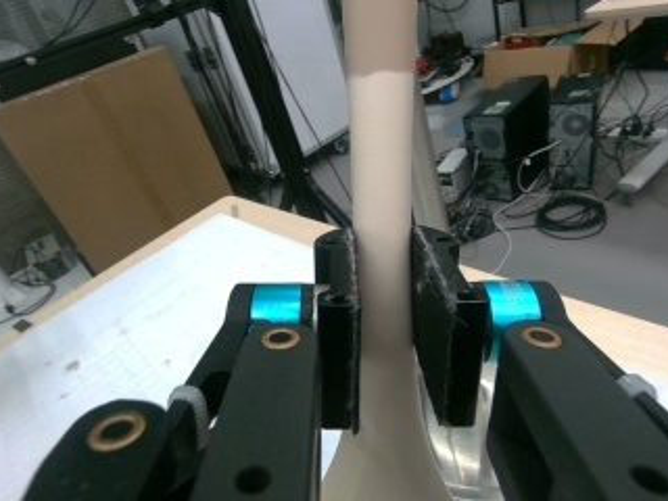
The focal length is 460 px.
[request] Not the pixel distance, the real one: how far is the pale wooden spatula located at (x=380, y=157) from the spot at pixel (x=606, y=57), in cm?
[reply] 261.3 centimeters.
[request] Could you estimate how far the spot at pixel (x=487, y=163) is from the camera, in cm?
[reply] 172.3 centimeters.
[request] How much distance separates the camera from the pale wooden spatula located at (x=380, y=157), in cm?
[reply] 9.3 centimeters.
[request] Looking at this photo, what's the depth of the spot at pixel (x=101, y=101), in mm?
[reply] 1832 millimeters.
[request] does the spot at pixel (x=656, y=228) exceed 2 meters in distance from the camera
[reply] No.
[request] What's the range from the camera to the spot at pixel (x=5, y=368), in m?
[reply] 0.648 meters.
